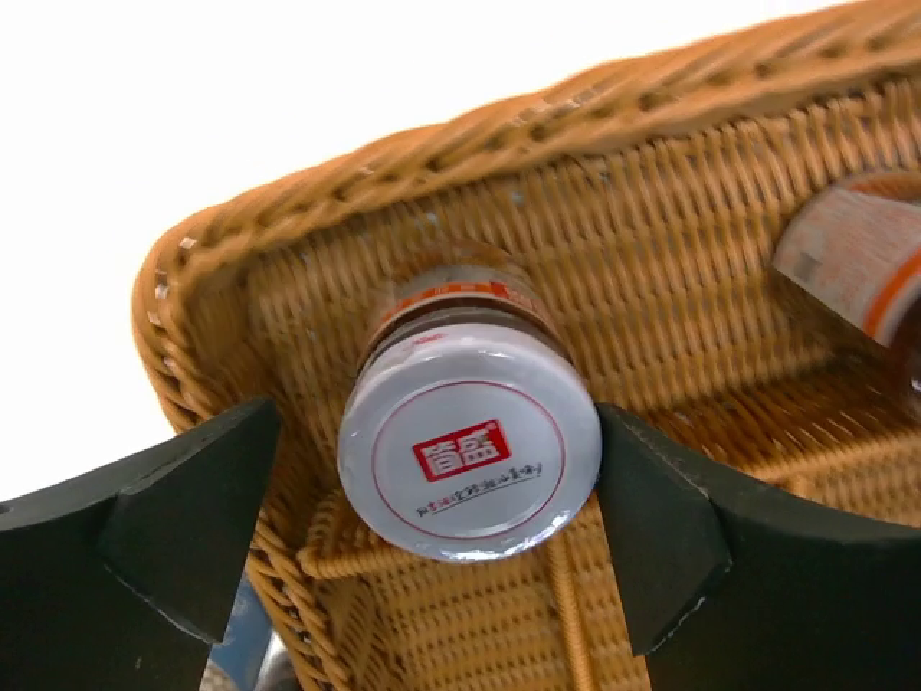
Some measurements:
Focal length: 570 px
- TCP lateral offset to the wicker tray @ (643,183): Right by 2.9 inches.
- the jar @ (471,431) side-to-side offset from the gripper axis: Right by 0.4 inches.
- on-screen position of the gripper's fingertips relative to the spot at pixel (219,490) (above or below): Above.
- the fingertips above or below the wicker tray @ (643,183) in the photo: Below.
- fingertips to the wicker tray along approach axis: 3.6 inches.
